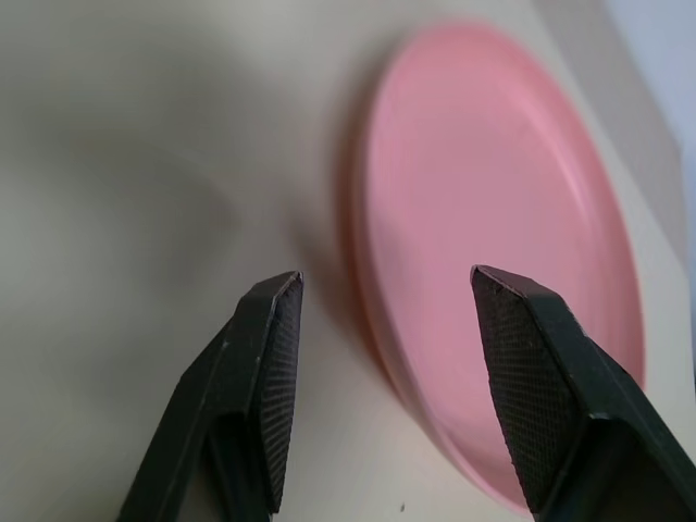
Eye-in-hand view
### I want the one farther from the camera, the spot at (x=500, y=282) or the spot at (x=283, y=196). Reply in plain English.
The spot at (x=283, y=196), I'd say.

### From the camera's point of view, which is nearer: the spot at (x=335, y=355) or the spot at (x=604, y=278)? Reply in plain English.
It looks like the spot at (x=335, y=355) is nearer.

### how far apart the spot at (x=231, y=164) and the spot at (x=467, y=135)
Reply in plain English.
Looks like 5.1 inches.

### Is the spot at (x=372, y=170) more in the foreground than the spot at (x=231, y=164)?
no

### depth of the spot at (x=467, y=135)
Reply in plain English.
8.3 inches or so.

